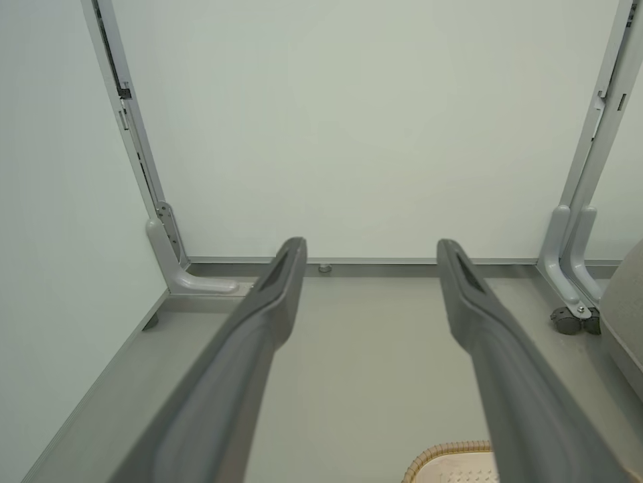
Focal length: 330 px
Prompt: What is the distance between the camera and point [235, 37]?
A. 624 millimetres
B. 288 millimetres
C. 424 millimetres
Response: A. 624 millimetres

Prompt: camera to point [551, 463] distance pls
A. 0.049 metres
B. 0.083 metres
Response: A. 0.049 metres

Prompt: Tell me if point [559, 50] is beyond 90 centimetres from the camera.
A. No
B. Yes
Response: A. No

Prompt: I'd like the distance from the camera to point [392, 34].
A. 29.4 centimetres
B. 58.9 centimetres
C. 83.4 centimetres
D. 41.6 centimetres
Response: B. 58.9 centimetres

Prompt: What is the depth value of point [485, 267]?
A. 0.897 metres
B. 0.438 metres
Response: A. 0.897 metres

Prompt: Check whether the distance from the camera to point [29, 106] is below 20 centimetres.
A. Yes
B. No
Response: B. No

